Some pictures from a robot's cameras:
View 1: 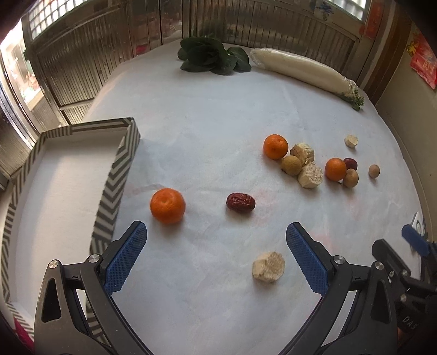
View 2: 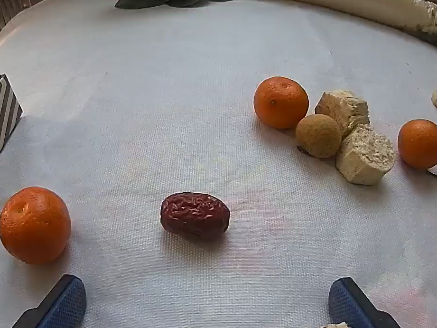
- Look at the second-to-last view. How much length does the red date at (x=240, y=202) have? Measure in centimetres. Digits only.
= 3.0
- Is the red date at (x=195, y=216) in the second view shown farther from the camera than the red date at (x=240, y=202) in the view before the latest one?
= No
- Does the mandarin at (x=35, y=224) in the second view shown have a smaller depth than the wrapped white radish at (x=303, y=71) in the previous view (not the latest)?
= Yes
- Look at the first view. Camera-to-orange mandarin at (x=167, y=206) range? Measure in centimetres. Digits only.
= 14.0
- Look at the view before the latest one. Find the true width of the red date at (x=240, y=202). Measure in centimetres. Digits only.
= 2.0
